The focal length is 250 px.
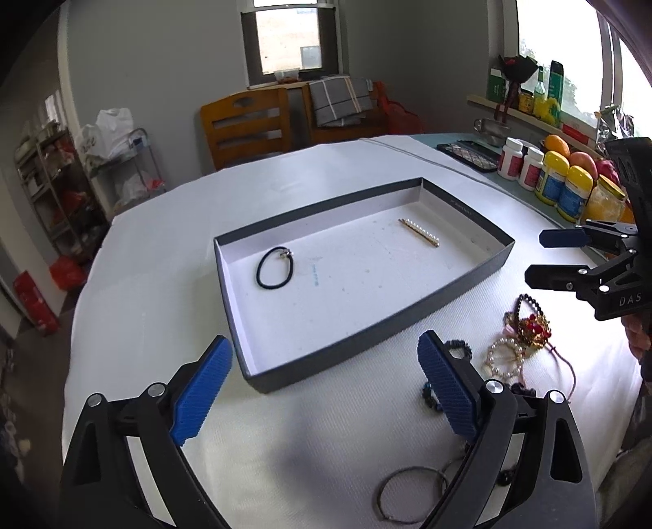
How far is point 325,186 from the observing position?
0.402m

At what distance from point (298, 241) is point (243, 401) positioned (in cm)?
19.0

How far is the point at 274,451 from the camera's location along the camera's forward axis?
0.142m

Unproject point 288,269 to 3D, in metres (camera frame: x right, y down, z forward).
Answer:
(-0.041, 0.000, 0.266)

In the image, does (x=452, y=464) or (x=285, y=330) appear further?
(x=285, y=330)

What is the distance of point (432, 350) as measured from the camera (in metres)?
0.095

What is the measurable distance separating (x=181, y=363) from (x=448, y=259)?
298mm

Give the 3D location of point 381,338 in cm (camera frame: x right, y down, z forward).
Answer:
(4.4, 5.6, 19.4)

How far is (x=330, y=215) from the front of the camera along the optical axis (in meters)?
0.303

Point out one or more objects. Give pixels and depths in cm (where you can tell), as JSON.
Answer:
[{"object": "thin metal hoop", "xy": [408, 501]}, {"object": "black hair tie", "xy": [261, 272]}, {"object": "dark grey tray", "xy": [367, 338], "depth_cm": 17.8}, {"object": "pearl hair clip", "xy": [420, 232], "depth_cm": 29.1}]

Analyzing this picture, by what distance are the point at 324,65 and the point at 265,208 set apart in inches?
48.77

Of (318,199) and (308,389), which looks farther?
(318,199)

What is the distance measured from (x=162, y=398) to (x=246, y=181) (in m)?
0.456

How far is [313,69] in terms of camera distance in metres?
1.030

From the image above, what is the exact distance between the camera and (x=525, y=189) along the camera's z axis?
15.68 inches

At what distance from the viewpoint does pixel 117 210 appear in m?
0.816

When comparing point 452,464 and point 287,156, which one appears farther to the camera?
point 287,156

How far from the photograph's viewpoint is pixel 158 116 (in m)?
0.803
